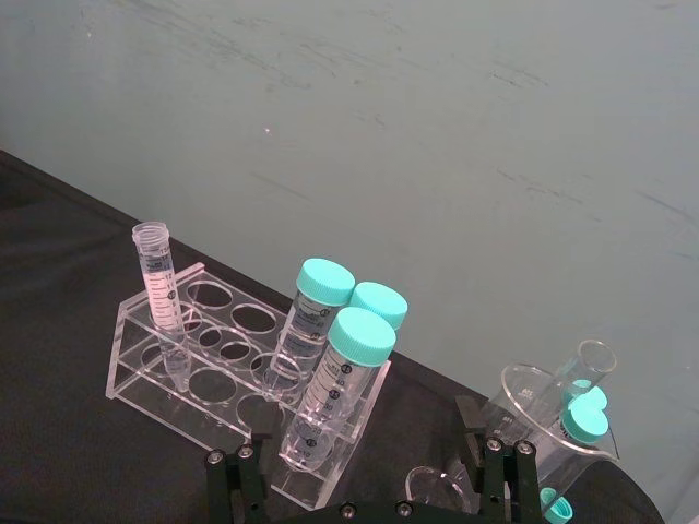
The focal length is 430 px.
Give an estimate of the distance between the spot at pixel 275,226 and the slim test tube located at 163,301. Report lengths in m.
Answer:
0.571 m.
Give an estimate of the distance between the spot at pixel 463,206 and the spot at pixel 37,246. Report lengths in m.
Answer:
0.562 m.
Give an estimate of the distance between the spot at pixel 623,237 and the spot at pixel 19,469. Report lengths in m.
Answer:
0.723 m.
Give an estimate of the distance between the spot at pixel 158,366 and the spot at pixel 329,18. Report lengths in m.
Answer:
0.581 m.
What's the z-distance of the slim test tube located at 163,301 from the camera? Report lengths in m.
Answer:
0.242 m.
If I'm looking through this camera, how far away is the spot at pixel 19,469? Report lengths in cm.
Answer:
23.9 cm.
